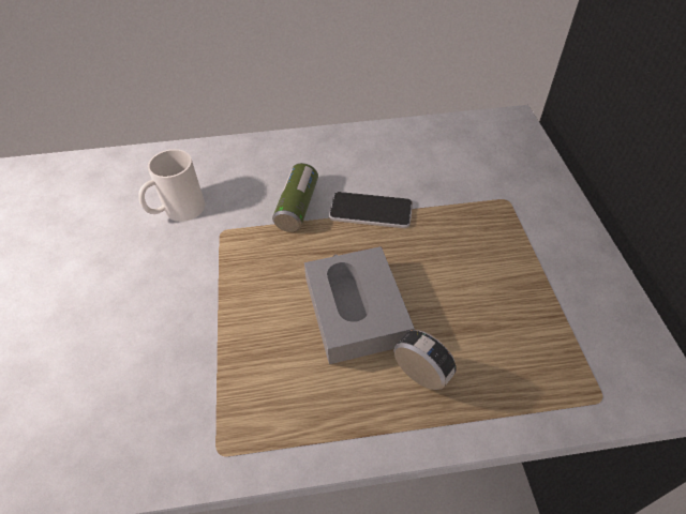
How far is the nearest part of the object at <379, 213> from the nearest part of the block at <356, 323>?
3 inches
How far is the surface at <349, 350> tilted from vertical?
0°
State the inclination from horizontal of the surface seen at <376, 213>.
0°
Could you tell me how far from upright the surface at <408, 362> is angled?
0°
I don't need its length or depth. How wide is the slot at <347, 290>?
2 inches
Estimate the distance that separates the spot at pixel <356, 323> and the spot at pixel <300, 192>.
11 inches
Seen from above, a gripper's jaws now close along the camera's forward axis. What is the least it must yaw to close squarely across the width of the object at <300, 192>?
78°
